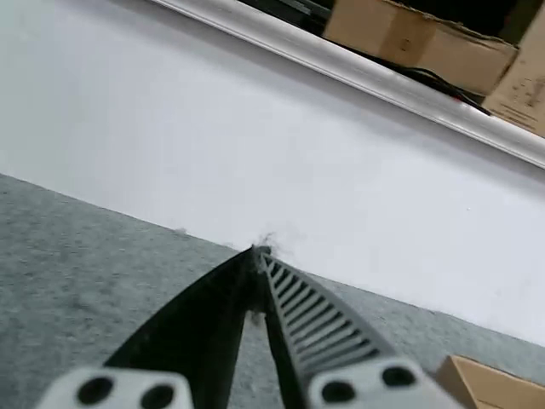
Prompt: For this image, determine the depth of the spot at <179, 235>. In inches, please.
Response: about 18.3 in

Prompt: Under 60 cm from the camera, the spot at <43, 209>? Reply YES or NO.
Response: YES

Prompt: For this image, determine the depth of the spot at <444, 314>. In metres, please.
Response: about 0.554 m

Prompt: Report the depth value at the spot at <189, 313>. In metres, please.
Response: about 0.101 m

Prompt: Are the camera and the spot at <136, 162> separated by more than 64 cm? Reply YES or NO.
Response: NO

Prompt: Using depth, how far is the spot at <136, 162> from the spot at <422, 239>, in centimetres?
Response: about 37.5 cm

